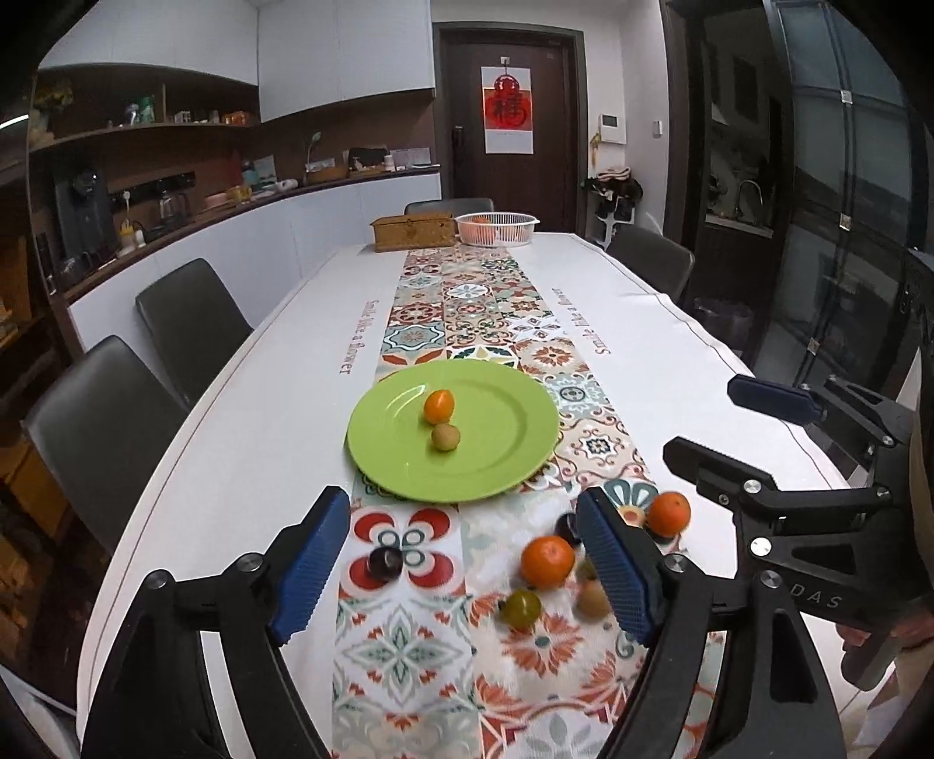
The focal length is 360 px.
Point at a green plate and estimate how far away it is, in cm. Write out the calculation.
Position in the image: (504, 414)
Edge pixels: (346, 437), (558, 425)
Span in the image = √((558 - 346)² + (437 - 425)²) = 212 px
Physical span ≈ 21.5 cm
Distance from the camera = focal length × physical span / span in the image = 360 × 21.5 / 212 = 36.5 cm
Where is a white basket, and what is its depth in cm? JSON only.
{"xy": [497, 227], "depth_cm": 96.8}
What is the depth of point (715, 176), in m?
1.793
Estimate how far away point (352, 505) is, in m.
0.310
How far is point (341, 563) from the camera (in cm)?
26.0
